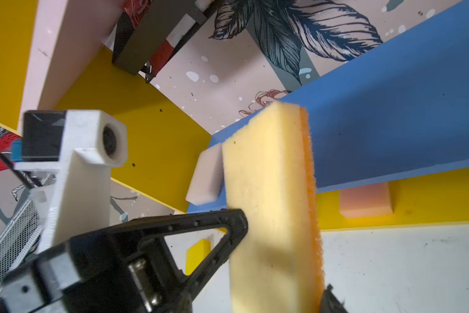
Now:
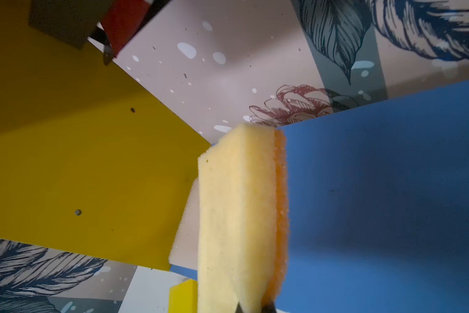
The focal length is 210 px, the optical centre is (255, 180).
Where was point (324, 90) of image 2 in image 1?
[285, 91]
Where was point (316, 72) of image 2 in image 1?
[278, 79]
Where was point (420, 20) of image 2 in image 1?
[328, 39]
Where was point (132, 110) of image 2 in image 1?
[161, 110]
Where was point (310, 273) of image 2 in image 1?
hidden
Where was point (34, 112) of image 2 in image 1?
[112, 109]
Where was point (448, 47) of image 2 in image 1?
[349, 53]
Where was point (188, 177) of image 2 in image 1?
[196, 155]
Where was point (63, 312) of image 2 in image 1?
hidden
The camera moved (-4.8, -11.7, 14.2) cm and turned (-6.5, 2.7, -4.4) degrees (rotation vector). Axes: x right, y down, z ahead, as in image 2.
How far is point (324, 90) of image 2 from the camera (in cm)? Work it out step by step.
Match in image 1: (285, 91)
Lens distortion: small, but non-square pixels can throw off triangulation
Estimated depth ≈ 36.3 cm
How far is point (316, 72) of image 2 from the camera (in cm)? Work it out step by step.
Match in image 1: (278, 79)
Lens distortion: small, but non-square pixels can throw off triangulation
Estimated depth ≈ 34.1 cm
